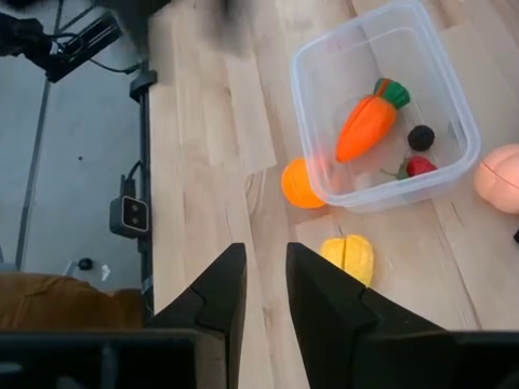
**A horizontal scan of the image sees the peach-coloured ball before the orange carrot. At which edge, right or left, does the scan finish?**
left

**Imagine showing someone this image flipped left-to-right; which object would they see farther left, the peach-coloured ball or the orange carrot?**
the peach-coloured ball

